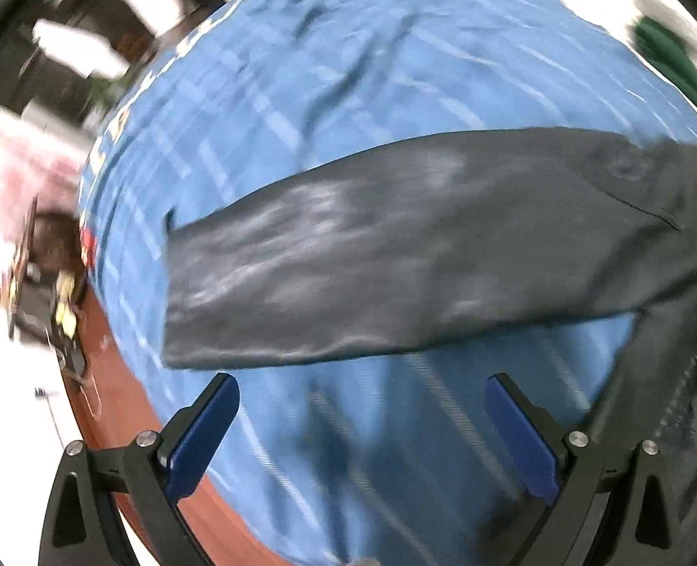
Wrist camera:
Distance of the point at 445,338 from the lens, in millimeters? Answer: 156 millimeters or so.
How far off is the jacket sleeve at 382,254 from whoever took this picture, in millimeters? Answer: Depth: 171 millimeters.
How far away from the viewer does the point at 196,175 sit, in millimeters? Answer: 243 millimeters.
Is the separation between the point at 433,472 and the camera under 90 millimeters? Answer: nope
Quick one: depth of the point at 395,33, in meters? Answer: Depth: 0.231 meters.
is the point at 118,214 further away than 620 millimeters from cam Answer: nope
